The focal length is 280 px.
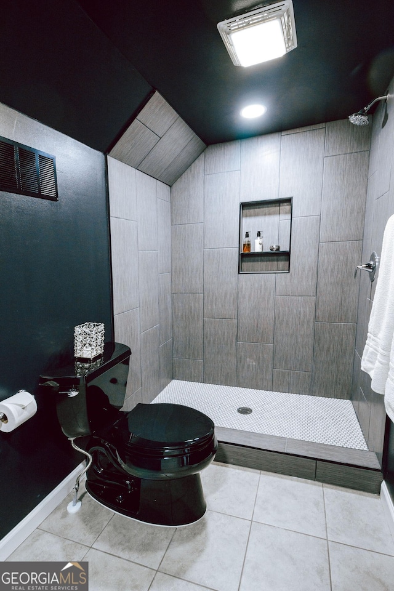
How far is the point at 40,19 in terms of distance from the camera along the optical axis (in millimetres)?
1092

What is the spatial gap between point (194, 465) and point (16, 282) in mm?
1208

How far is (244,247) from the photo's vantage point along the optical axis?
2.62 meters

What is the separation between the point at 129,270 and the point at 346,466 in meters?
1.95

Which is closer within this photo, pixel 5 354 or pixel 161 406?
pixel 5 354

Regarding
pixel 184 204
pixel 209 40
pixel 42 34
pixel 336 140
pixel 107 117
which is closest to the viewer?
pixel 42 34

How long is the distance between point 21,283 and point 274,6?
5.43 feet

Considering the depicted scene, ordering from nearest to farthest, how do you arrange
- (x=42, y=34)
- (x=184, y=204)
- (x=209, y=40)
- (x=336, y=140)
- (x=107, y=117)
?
(x=42, y=34) < (x=209, y=40) < (x=107, y=117) < (x=336, y=140) < (x=184, y=204)

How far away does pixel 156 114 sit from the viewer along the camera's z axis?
190 centimetres

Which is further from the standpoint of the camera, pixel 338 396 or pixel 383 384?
pixel 338 396

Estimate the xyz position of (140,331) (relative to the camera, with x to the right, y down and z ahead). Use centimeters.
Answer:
(-48, 30, 235)

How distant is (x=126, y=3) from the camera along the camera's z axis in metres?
1.16

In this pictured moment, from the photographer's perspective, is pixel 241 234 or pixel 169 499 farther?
pixel 241 234

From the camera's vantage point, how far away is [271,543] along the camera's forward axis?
137 centimetres

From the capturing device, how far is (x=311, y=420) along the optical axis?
85.7 inches

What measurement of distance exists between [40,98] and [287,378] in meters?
2.66

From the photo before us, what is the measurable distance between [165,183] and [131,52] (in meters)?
1.24

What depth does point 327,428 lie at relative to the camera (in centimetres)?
206

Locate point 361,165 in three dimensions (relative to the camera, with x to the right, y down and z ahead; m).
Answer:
(1.30, -1.03, 2.20)

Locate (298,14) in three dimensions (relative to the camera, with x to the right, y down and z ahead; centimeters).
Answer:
(45, -125, 123)

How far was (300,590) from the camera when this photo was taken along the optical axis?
3.82ft

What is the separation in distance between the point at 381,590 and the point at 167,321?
2219 millimetres

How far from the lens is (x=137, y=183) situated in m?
2.24
